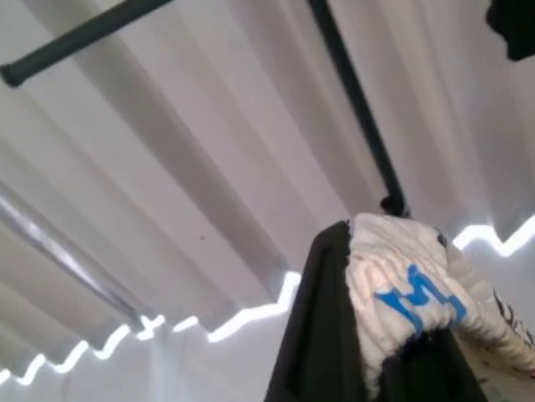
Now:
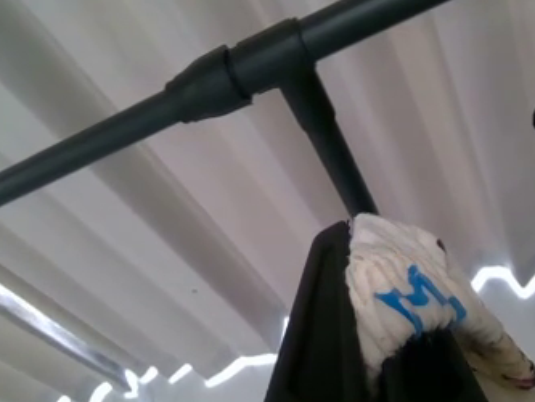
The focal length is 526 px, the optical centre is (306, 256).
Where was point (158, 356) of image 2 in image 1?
[166, 306]
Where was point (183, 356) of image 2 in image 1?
[189, 307]
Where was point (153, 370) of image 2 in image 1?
[162, 318]
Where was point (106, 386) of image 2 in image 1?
[122, 330]
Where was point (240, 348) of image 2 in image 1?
[242, 300]
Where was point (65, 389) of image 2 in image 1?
[83, 333]
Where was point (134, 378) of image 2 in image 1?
[147, 321]
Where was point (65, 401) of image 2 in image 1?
[82, 345]
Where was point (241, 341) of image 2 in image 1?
[244, 293]
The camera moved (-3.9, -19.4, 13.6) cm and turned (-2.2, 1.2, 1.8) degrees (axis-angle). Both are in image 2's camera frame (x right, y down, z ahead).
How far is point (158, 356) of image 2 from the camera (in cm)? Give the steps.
Match in image 1: (166, 306)
Lens distortion: small
With the camera's turn undone = (166, 306) rotated by (2.2, -1.2, -1.8) degrees = (156, 290)
Shift in y = 290 − 356 = -66 px
Pixels from centre = 290 − 256 = 34 px
Depth = (focal length × move down − pixels from centre × move ahead) ÷ shift = (526 × (-19.4) − 34 × 13.6) ÷ (-66) = (-10204.4 − 462.4) ÷ (-66) = -10666.8 ÷ (-66) = 161.6 cm
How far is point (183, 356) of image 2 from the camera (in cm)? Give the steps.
Match in image 1: (189, 307)
Lens distortion: small
With the camera's turn undone = (189, 307) rotated by (2.2, -1.2, -1.8) degrees = (179, 291)
Shift in y = 291 − 356 = -65 px
Pixels from centre = 291 − 256 = 35 px
Depth = (focal length × move down − pixels from centre × move ahead) ÷ shift = (526 × (-19.4) − 35 × 13.6) ÷ (-65) = (-10204.4 − 476) ÷ (-65) = -10680.4 ÷ (-65) = 164.3 cm
